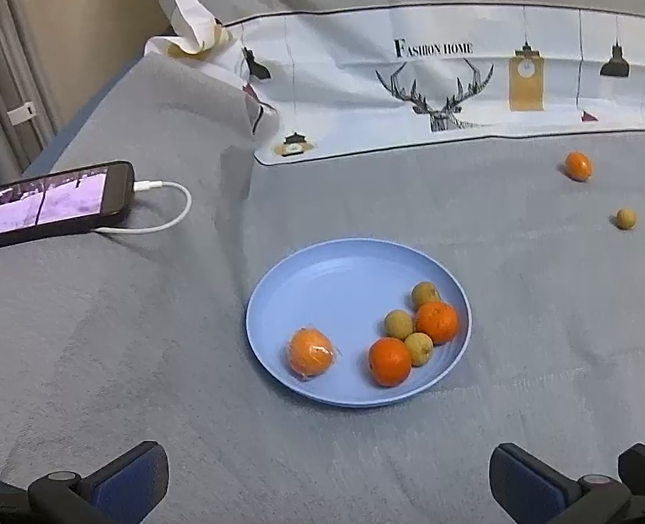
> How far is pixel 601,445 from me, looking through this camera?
33.7 centimetres
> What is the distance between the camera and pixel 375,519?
31.5 centimetres
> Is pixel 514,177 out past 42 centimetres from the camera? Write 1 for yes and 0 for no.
1
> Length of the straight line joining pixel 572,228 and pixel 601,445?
29.2 centimetres
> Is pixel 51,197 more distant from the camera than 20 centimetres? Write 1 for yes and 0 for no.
1
